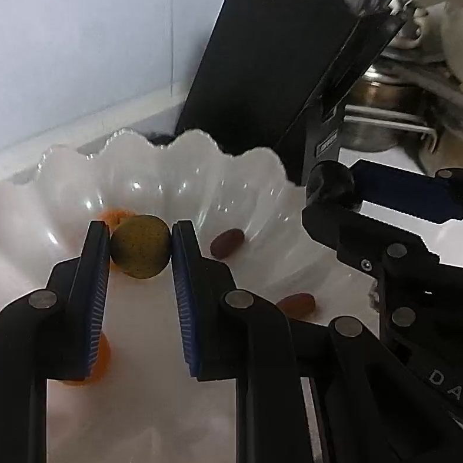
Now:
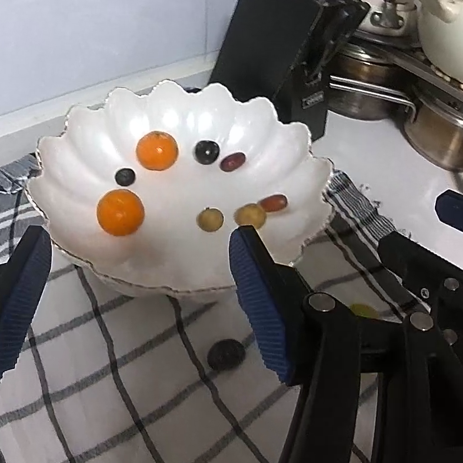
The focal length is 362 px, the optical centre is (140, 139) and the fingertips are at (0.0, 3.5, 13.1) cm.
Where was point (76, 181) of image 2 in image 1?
[4, 292]
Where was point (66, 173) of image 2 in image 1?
out of view
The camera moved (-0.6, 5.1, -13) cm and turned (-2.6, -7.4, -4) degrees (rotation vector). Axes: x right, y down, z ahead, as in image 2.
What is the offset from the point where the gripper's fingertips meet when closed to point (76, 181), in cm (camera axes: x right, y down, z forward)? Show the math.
Same point in image 1: (4, 292)
Lens distortion: too large to triangulate
Depth: about 37.1 cm
Right of the camera = (x - centre x) * depth / focal length = (76 - 140) * 37.1 / 362 = -6.6 cm
Down from the camera = (y - centre y) * depth / focal length = (181 - 139) * 37.1 / 362 = 4.3 cm
From the fingertips = (right, down, depth) - fingertips = (-6.6, 4.3, 37.1) - (0.0, 3.5, 13.1) = (-6.6, 0.8, 24.0) cm
If I closed now, would that point be between the fingertips? no
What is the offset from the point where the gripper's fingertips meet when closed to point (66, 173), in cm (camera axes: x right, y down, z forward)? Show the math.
Same point in image 1: out of view, so can't triangulate
Depth: about 36.6 cm
Right of the camera = (x - centre x) * depth / focal length = (66 - 140) * 36.6 / 362 = -7.5 cm
Down from the camera = (y - centre y) * depth / focal length = (173 - 139) * 36.6 / 362 = 3.4 cm
From the fingertips = (right, down, depth) - fingertips = (-7.5, 3.4, 36.6) - (0.0, 3.5, 13.1) = (-7.5, -0.1, 23.5) cm
If I closed now, would that point be between the fingertips? no
